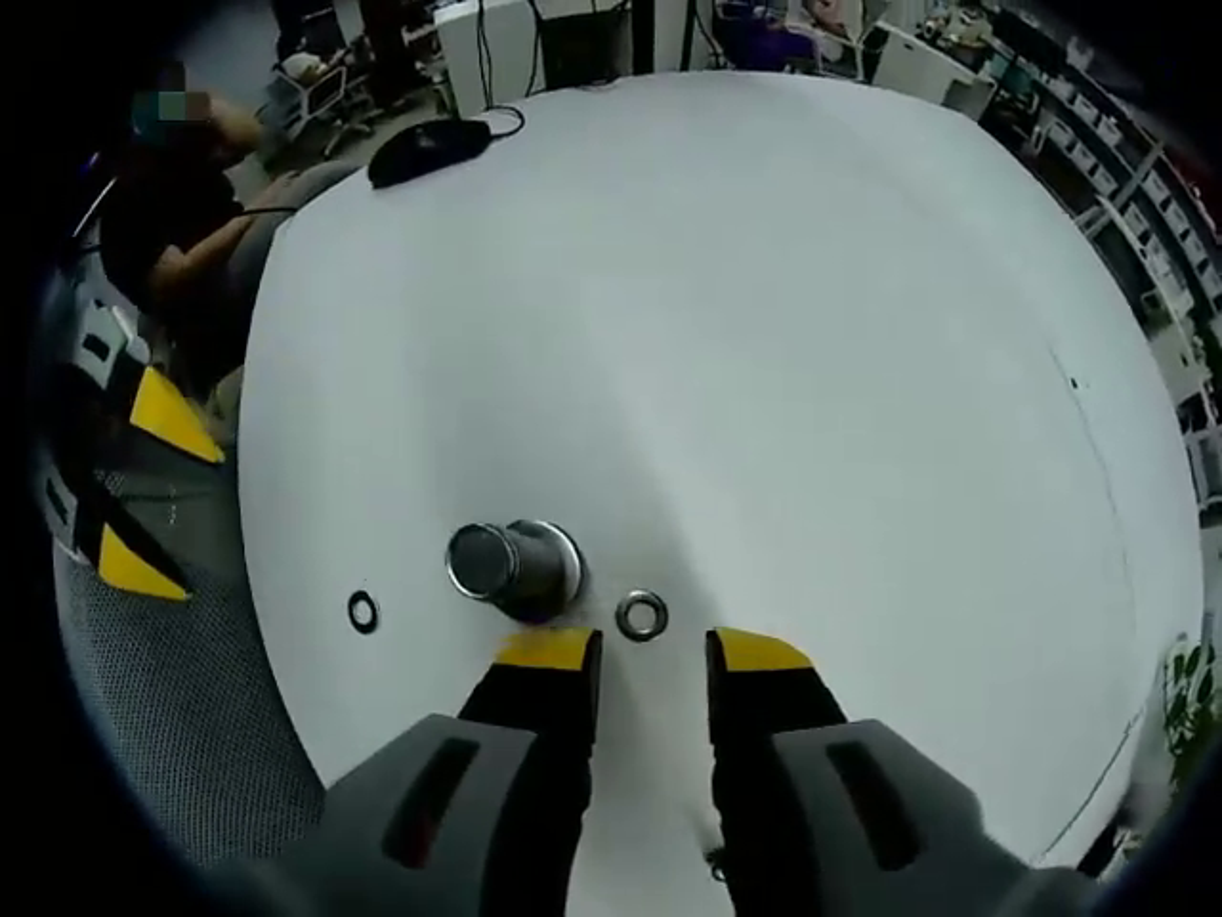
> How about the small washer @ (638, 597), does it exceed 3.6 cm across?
No
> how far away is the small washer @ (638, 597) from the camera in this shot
0.15 m
